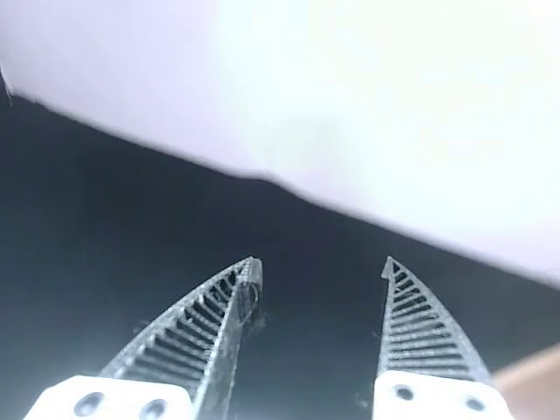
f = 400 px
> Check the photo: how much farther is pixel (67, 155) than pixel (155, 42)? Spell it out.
Seven centimetres
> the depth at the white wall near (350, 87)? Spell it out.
Twenty-six centimetres
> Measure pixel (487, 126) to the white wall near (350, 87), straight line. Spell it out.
Eight centimetres
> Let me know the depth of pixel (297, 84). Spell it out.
Twenty-seven centimetres
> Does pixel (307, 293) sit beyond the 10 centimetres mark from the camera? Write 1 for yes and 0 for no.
1
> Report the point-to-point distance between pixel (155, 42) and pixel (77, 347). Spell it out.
Twenty-two centimetres
